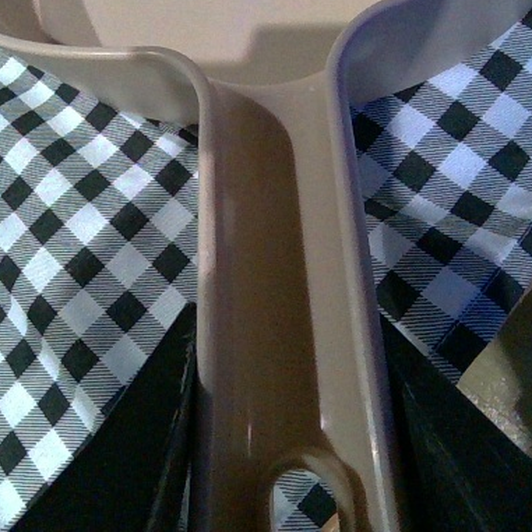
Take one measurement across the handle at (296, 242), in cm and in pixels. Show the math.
Physical size ≈ 7.1 cm
Opposite edges: (296, 83), (296, 465)
Size in the image = 465 - 83 = 382 px
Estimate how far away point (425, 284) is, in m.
0.152
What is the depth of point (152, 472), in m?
0.063
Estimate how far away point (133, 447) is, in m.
0.066
